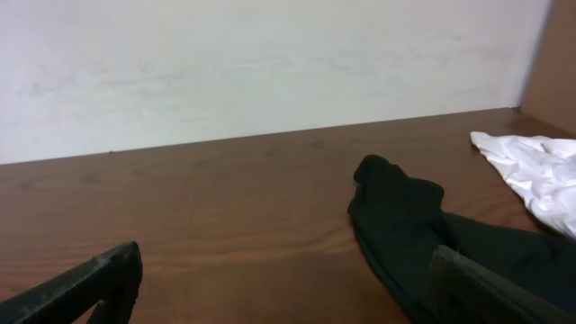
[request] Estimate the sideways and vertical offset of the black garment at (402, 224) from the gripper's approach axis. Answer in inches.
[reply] right 4.8 inches / down 4.7 inches
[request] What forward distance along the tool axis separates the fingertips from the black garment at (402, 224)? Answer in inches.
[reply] approximately 7.1 inches
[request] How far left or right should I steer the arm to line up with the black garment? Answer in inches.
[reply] right 4.8 inches
